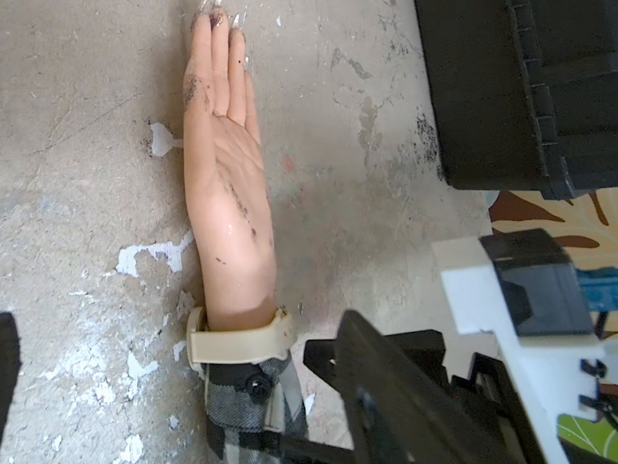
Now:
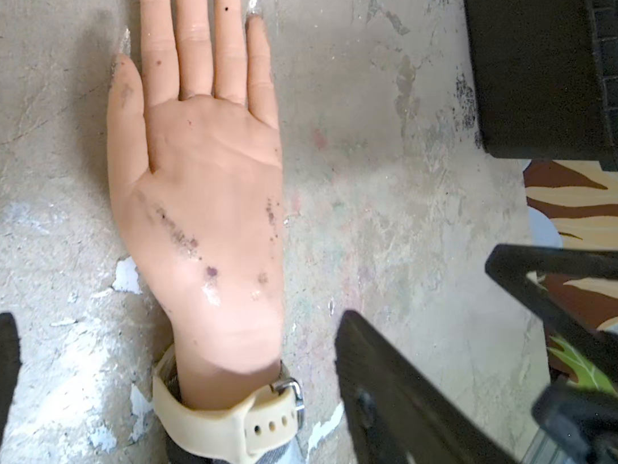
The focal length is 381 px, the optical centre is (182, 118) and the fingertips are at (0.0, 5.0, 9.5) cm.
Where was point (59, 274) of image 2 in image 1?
[75, 254]
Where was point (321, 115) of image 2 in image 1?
[290, 143]
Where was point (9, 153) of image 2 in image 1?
[42, 158]
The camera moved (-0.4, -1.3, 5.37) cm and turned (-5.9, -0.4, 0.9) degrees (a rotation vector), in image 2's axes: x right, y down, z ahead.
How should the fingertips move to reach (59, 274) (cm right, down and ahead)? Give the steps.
In image 1: (75, 254)
Lens distortion: small
Corrected for the turn = (75, 254) rotated by (5.9, 0.4, -0.9) degrees = (83, 213)
Shift in y = 213 - 274 = -61 px
Pixels from centre = 213 - 118 = 95 px
Depth = (focal length × move down - pixels from centre × move ahead) / shift = (381 × (-1.3) - 95 × 5.37) / (-61) = (-495.3 - 510.15) / (-61) = -1005.45 / (-61) = 16.5 cm
Right of the camera ≈ -5.3 cm
Down from the camera ≈ 6.3 cm
From the fingertips = (right, down, depth) - fingertips = (-5.3, 6.3, 16.5) - (0.0, 5.0, 9.5) = (-5.3, 1.3, 7.0) cm
If I closed now, would that point be between the fingertips? no
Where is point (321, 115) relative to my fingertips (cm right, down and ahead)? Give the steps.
In image 1: (290, 143)
Lens distortion: small
Corrected for the turn = (290, 143) rotated by (5.9, 0.4, -0.9) degrees = (293, 102)
Shift in x = 293 - 321 = -28 px
Pixels from centre = 293 - 182 = 111 px
Depth = (focal length × move right - pixels from centre × move ahead) / shift = (381 × (-0.4) - 111 × 5.37) / (-28) = (-152.4 - 596.07) / (-28) = -748.47 / (-28) = 26.7 cm
Right of the camera = (x - centre x) × depth / focal length = (321 - 182) × 26.7 / 381 = 9.7 cm
Down from the camera = (y - centre y) × depth / focal length = (115 - 118) × 26.7 / 381 = -0.2 cm
From the fingertips = (right, down, depth) - fingertips = (9.7, -0.2, 26.7) - (0.0, 5.0, 9.5) = (9.7, -5.2, 17.2) cm
If I closed now, would that point be between the fingertips? no
